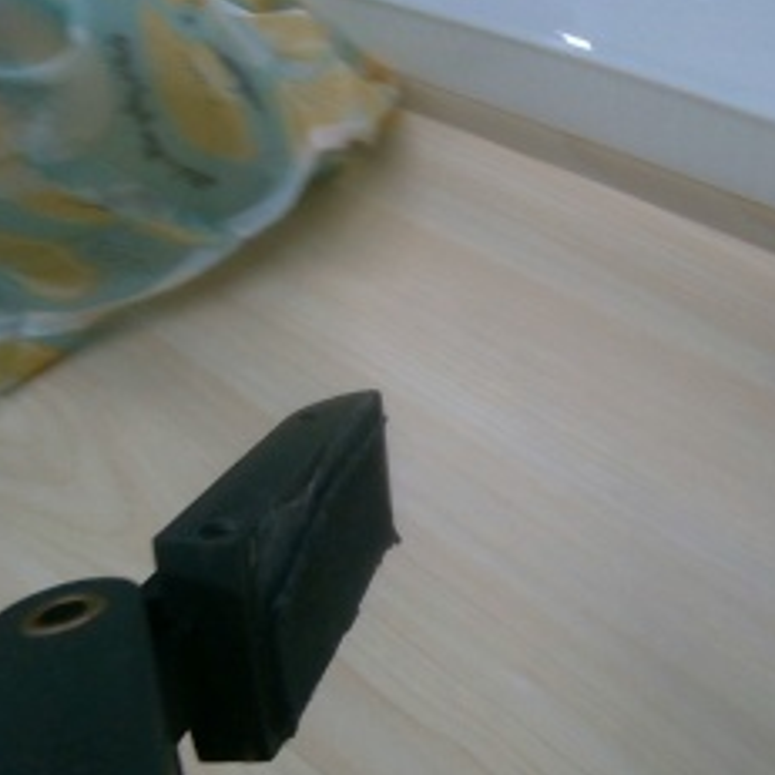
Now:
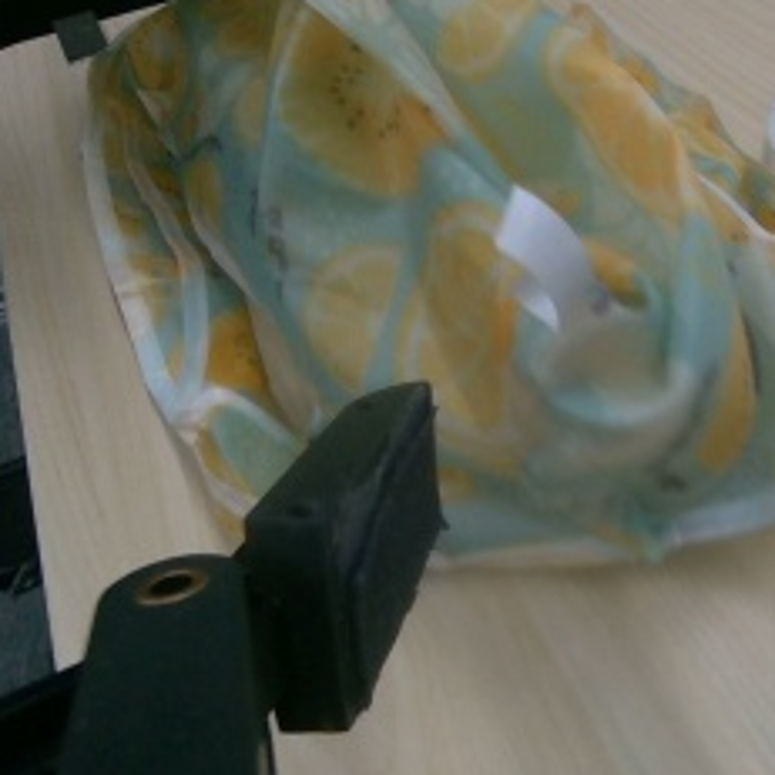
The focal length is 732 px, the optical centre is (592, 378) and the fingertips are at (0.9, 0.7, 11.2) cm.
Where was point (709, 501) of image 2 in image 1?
[256, 200]
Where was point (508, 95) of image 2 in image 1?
out of view
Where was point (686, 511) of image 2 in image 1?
[238, 211]
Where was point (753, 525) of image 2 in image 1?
[295, 204]
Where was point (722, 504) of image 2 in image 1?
[267, 199]
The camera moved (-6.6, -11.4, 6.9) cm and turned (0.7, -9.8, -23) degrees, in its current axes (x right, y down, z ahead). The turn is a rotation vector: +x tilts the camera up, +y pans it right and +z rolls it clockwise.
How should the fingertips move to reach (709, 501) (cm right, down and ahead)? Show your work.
In image 1: (256, 200)
Lens distortion: small
Without the rotation = (256, 200) rotated by (-0.7, 9.8, 23) degrees = (483, 131)
Disparity in y = 131 - 501 = -370 px
Pixels from centre = 131 - 378 = -247 px
Depth = (focal length · move down - pixels from centre · move ahead) / disparity = (732 · (-11.4) - (-247) · 6.9) / (-370) = (-8344.8 - (-1704.3)) / (-370) = -6640.5 / (-370) = 17.9 cm
Right of the camera = (x - centre x) · depth / focal length = (709 - 592) · 17.9 / 732 = 2.9 cm
Down from the camera = (y - centre y) · depth / focal length = (501 - 378) · 17.9 / 732 = 3.0 cm
Offset = (right, down, depth) - fingertips = (2.9, 3.0, 17.9) - (0.9, 0.7, 11.2) = (2.0, 2.3, 6.7) cm
Between the fingers? no
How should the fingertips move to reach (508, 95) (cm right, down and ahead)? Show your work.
In image 1: out of view, so can't triangulate
Estimated depth ≈ 16.9 cm
Right of the camera = (x - centre x) · depth / focal length = (508 - 592) · 16.9 / 732 = -1.9 cm
Down from the camera = (y - centre y) · depth / focal length = (95 - 378) · 16.9 / 732 = -6.5 cm
Offset = (right, down, depth) - fingertips = (-1.9, -6.5, 16.9) - (0.9, 0.7, 11.2) = (-2.8, -7.2, 5.7) cm
Between the fingers? no
